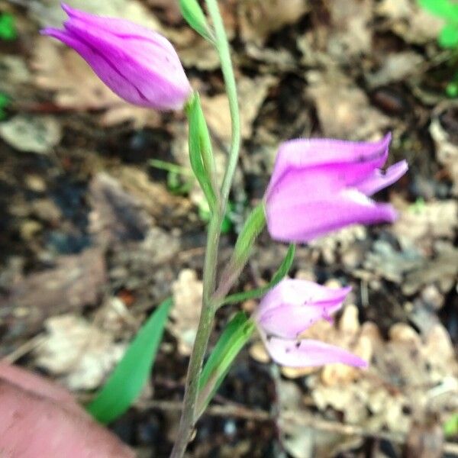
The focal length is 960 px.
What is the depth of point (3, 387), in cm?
16.2
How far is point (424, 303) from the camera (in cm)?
23.9
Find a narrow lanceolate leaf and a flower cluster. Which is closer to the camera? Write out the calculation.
Narrow lanceolate leaf: pixel (130, 369), depth ≈ 18.0 cm
Flower cluster: pixel (292, 188), depth ≈ 13.2 cm
Compare the depths: 13.2 < 18.0
Closer: flower cluster
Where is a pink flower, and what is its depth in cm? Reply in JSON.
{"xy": [127, 59], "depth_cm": 13.2}
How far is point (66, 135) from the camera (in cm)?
24.7
